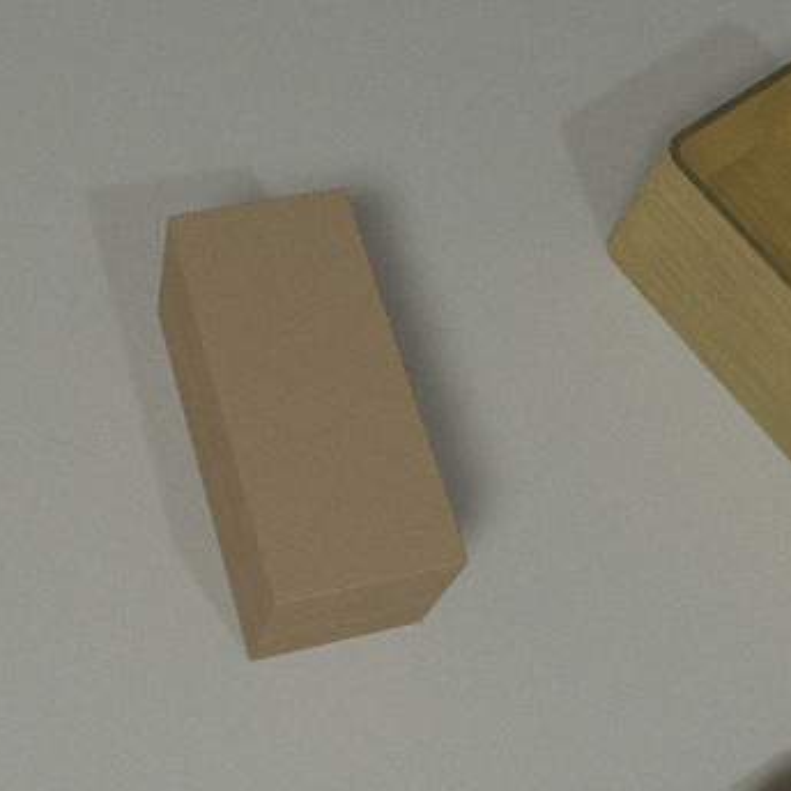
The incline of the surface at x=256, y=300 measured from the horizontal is 0°.
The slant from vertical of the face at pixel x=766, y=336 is 0°.
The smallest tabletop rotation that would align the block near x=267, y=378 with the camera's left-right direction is 73°.
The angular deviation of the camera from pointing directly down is 28°.
